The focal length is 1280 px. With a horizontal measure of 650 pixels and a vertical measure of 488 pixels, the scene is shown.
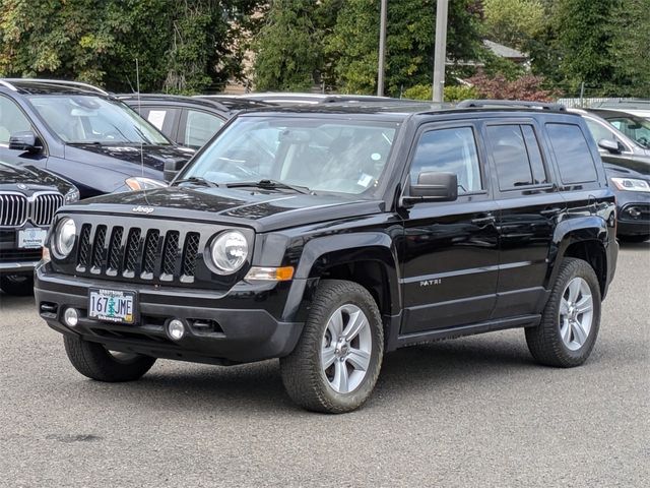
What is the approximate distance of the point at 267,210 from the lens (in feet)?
23.5

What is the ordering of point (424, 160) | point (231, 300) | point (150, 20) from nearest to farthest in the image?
point (231, 300)
point (424, 160)
point (150, 20)

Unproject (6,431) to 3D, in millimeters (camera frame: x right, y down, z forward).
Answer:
(-1675, 986, 6754)

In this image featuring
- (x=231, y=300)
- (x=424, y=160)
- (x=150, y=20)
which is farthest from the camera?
(x=150, y=20)

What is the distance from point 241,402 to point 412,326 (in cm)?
115

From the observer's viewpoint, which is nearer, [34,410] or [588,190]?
[34,410]

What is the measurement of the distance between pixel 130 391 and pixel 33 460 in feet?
5.60

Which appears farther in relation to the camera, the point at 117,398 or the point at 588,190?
the point at 588,190

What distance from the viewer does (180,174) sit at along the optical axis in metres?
8.55

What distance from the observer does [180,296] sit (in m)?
6.93

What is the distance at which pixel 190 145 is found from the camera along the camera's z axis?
49.8 feet

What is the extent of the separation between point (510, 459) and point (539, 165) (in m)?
3.09

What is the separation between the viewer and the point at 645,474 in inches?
252

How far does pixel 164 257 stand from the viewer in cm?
710

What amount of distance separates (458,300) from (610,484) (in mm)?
2185

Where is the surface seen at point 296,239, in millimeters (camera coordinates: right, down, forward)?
(-157, -25, 6961)

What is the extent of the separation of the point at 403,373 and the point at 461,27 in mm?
42619

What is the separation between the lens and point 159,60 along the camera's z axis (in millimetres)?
45875

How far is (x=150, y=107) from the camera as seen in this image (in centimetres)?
1581

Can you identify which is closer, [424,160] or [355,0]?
[424,160]

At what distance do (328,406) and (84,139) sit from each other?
6742 millimetres

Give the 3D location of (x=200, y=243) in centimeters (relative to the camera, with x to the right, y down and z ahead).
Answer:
(-68, 0, 700)

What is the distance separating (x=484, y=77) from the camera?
35.7m
